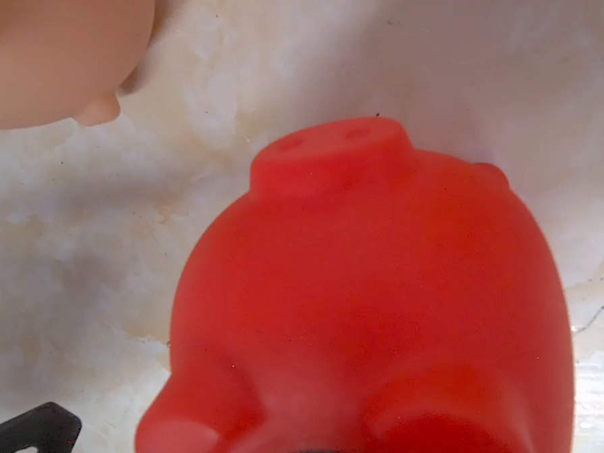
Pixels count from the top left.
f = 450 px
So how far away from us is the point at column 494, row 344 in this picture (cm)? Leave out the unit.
8.0
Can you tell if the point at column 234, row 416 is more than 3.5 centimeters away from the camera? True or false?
true
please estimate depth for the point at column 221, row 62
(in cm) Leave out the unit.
19.7
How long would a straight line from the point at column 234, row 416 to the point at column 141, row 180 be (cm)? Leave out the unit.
15.8
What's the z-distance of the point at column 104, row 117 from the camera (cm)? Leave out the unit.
19.0
